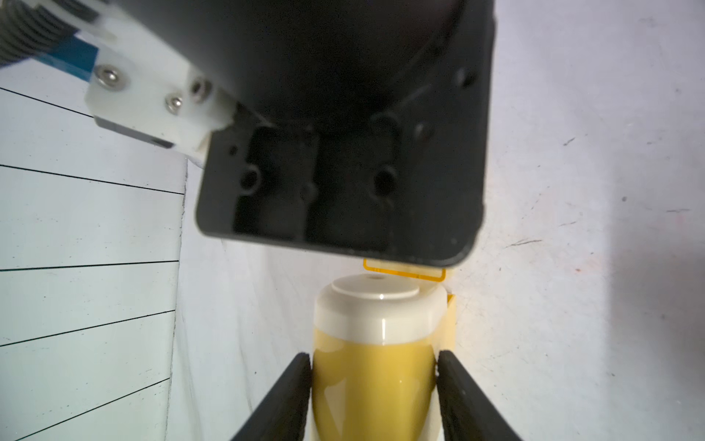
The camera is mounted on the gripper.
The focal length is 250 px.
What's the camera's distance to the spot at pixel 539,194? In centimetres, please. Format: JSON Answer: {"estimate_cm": 12.2}
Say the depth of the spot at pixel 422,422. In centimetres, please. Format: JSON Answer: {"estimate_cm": 7.8}
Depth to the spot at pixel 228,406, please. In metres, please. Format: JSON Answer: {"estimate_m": 0.208}
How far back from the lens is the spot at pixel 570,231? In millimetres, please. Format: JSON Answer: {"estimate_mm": 116}
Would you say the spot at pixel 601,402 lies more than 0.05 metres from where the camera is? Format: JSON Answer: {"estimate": true}
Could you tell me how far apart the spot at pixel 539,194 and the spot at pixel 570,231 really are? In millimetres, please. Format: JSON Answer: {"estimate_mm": 21}
